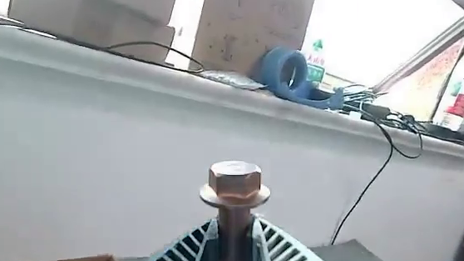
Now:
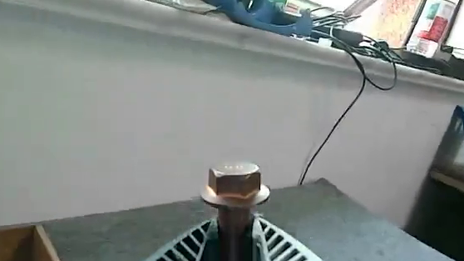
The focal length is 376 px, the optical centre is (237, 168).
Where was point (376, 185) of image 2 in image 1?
[407, 250]
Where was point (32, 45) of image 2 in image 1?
[119, 112]
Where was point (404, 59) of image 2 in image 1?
[430, 131]
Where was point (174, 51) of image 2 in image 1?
[226, 119]
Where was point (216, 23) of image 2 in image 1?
[262, 98]
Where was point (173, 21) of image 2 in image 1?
[227, 95]
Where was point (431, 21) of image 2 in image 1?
[454, 98]
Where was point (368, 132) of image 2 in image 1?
[398, 197]
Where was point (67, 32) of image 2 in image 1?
[146, 104]
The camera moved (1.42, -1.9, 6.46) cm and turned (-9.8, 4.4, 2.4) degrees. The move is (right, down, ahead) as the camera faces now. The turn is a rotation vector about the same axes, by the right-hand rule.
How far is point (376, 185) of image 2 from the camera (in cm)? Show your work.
Same point in image 1: (407, 250)
Lens distortion: small
With the camera's turn undone = (407, 250) rotated by (9.8, -4.4, -2.4) degrees = (372, 177)
Shift in y = 177 - 185 = -8 px, too small to triangulate
Depth by eye ~ 88.3 cm
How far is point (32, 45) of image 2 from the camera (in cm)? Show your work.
Same point in image 1: (119, 112)
Lens distortion: small
With the camera's turn undone = (119, 112) rotated by (9.8, -4.4, -2.4) degrees = (77, 47)
Shift in x = 77 - 32 = 45 px
Pixels from centre = 77 - 237 = -160 px
Depth = (focal length * move right - pixels from centre * move ahead) / shift = (376 * 1.42 - (-160) * 6.46) / 45 = (533.92 - (-1033.6)) / 45 = 1567.52 / 45 = 34.8 cm
